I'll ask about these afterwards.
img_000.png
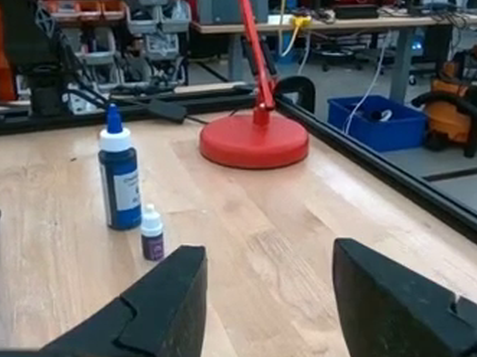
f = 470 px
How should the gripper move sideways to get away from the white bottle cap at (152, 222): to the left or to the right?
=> right
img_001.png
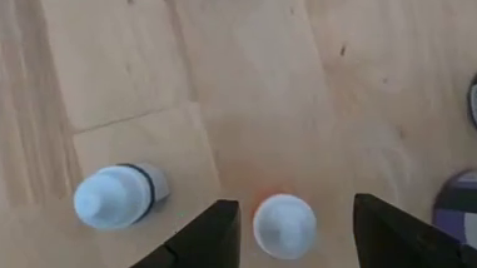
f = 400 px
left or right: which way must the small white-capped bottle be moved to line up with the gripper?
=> right
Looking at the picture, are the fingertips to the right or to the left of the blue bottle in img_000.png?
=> right
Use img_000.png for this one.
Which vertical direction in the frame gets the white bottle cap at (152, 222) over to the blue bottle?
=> up
